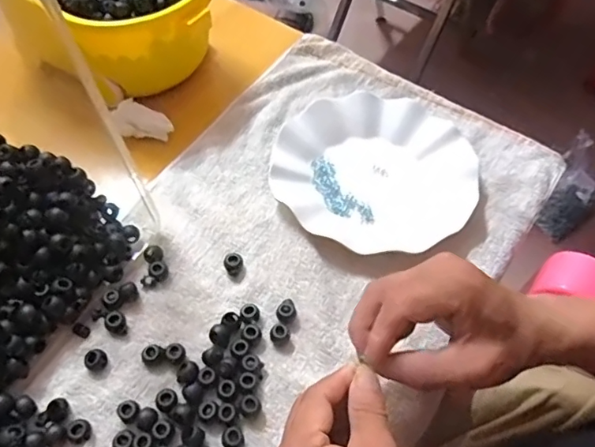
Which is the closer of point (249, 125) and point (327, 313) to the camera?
point (327, 313)

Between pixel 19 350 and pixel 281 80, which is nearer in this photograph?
pixel 19 350

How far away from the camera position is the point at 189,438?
36.2 centimetres

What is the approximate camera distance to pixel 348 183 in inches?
19.48

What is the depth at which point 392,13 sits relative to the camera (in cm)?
147.0

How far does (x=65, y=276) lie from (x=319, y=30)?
4.210 feet

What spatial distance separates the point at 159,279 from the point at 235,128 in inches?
6.99

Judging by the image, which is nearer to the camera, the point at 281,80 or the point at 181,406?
the point at 181,406

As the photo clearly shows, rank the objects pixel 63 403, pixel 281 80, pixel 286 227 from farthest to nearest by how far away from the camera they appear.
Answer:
1. pixel 281 80
2. pixel 286 227
3. pixel 63 403

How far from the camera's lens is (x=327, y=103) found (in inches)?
21.03

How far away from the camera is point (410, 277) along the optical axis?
33.3cm

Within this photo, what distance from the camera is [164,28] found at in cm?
48.6

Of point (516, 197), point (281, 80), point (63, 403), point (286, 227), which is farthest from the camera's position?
point (281, 80)

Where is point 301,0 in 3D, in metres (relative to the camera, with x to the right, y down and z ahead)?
(0.010, -0.600, 1.456)

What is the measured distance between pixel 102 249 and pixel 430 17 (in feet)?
4.188

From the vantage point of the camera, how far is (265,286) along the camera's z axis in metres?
0.438

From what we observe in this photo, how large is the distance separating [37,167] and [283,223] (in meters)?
0.200

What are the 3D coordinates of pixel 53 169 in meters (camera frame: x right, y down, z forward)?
(-0.190, -0.042, 0.421)

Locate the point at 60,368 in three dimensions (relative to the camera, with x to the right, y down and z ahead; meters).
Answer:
(-0.174, 0.106, 0.396)

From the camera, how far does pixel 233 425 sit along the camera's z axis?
1.220 ft

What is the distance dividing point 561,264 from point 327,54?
0.330 metres

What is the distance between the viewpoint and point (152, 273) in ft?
1.410

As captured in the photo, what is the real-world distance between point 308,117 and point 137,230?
196 millimetres
